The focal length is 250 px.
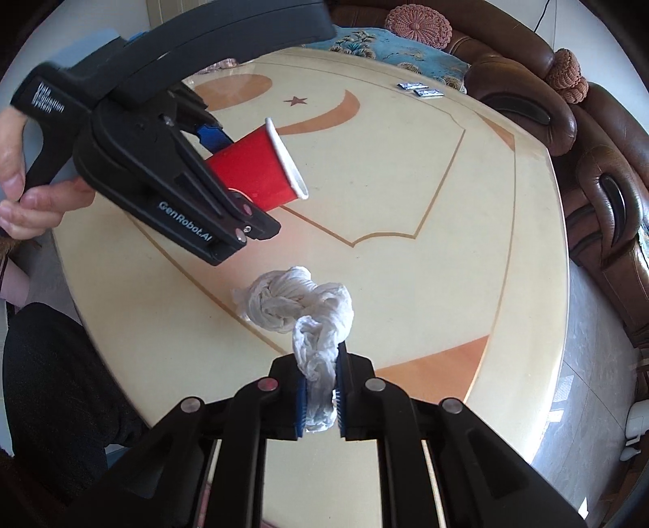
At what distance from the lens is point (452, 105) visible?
1.172 ft

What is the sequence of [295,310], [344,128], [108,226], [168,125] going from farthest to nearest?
1. [344,128]
2. [108,226]
3. [295,310]
4. [168,125]

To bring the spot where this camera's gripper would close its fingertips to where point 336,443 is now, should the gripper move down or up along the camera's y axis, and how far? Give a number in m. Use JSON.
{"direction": "down", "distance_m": 0.074}

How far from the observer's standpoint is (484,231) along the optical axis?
0.216 meters

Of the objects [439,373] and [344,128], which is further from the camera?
[344,128]

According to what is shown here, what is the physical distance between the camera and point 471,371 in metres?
0.157

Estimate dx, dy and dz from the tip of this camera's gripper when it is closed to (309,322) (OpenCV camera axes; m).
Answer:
(-0.006, -0.017, -0.029)

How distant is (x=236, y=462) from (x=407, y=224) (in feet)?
0.706

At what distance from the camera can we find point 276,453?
0.432 ft

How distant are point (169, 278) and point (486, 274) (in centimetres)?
28.1

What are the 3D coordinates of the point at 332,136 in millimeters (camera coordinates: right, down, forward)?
(14, -168, 271)

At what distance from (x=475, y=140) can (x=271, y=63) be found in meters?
0.481

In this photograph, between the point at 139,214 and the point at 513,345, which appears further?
the point at 513,345

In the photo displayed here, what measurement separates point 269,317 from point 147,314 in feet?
0.420

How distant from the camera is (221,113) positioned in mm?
305

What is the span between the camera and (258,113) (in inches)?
11.80

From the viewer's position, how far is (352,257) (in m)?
0.197

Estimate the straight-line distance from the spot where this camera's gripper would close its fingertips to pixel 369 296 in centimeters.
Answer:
6.7

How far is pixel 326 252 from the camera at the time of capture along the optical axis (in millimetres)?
198

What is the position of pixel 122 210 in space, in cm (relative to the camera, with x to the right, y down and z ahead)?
(-23.4, -7.5, 21.8)

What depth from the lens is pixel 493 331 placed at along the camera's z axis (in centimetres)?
17.1

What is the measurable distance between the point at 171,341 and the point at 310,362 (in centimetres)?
13.3

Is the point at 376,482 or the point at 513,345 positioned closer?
the point at 376,482

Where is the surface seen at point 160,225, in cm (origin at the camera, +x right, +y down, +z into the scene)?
(-6.1, -1.9, 8.0)

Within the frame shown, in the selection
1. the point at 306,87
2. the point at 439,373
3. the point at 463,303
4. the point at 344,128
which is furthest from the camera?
the point at 306,87

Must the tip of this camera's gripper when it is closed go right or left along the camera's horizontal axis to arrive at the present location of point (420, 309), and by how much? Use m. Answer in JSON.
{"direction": "right", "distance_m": 0.075}

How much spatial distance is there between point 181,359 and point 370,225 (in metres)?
0.188
